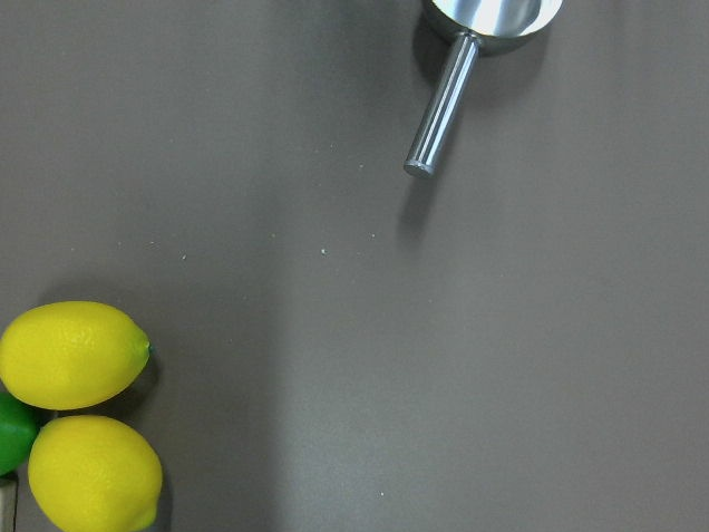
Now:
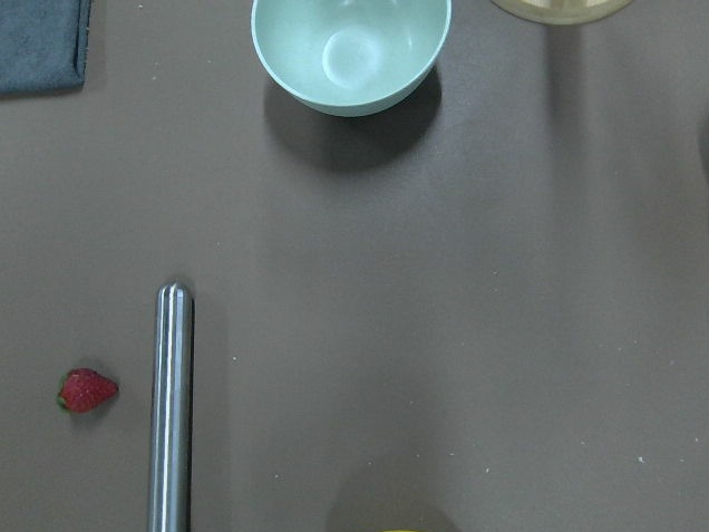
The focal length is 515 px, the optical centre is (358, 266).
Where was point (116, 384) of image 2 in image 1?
out of view
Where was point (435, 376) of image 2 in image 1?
[142, 170]
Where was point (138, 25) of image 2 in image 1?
out of view
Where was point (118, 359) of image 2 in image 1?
out of view
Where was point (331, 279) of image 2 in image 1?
[44, 70]
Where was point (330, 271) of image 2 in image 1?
[44, 62]
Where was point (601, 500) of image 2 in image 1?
[284, 285]
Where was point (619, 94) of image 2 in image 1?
out of view
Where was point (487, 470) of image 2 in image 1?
[185, 257]
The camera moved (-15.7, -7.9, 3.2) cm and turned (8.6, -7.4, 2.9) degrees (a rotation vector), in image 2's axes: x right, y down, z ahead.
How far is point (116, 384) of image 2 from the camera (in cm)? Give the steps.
Match in image 1: out of view, so can't triangulate
Depth by eye: about 37.5 cm
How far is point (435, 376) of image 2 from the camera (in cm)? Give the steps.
Match in image 1: (142, 170)
Lens distortion: small
With the camera's turn undone = (142, 170) rotated by (-8.6, 7.4, -2.9) degrees = (217, 260)
Parallax in x = 217 - 435 = -218 px
Pixels from centre = 217 - 358 = -141 px
Depth = (focal length * move right - pixels from centre * move ahead) / parallax = (515 * (-15.7) - (-141) * 3.2) / (-218) = (-8085.5 - (-451.2)) / (-218) = -7634.3 / (-218) = 35.0 cm
